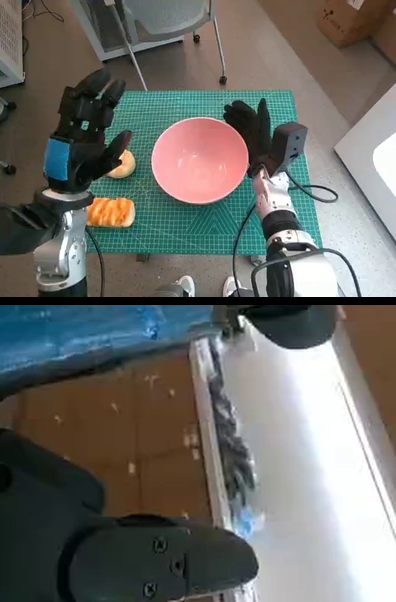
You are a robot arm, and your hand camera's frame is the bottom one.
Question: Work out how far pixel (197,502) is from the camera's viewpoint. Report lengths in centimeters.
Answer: 212.3

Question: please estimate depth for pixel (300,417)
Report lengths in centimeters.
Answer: 266.2

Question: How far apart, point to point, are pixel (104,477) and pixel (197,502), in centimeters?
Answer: 38.6

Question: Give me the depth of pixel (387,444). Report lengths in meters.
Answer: 2.127

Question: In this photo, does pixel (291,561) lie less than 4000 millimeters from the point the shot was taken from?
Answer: Yep.

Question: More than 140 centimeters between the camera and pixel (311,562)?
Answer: Yep.

